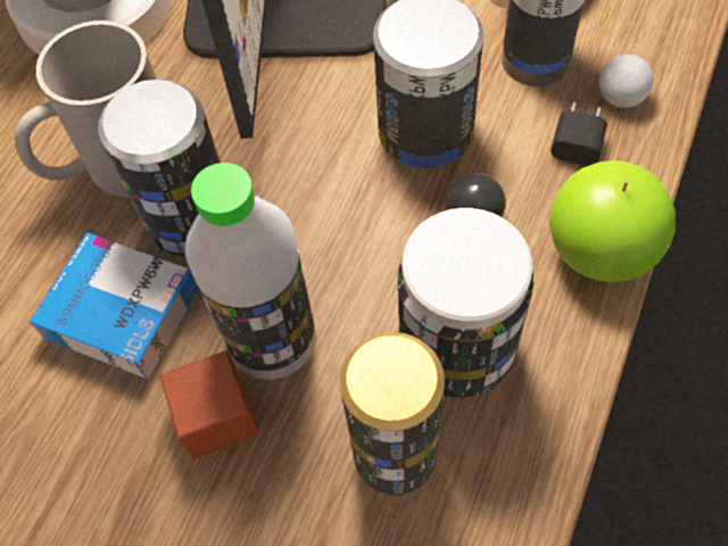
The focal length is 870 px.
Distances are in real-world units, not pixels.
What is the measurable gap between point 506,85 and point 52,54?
1.122ft

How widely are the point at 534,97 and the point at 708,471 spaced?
2.305 ft

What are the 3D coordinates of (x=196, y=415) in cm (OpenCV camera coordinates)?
(-10.1, 8.6, 52.4)

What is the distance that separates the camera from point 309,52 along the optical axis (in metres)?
0.71

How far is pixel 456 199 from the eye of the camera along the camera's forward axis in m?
0.60

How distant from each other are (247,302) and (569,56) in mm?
350

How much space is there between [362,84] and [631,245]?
0.871 ft

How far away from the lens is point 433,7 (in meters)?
0.59

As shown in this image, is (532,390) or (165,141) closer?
(165,141)

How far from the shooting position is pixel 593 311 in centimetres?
59.5

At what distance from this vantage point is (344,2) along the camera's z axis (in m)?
0.73

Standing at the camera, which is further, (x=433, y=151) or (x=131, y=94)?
(x=433, y=151)

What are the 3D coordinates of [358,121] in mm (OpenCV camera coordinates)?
(-4, -120, 683)

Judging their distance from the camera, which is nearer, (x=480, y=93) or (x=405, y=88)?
(x=405, y=88)

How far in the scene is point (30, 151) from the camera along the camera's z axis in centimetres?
59.8

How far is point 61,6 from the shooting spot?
701 mm

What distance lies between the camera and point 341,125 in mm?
681
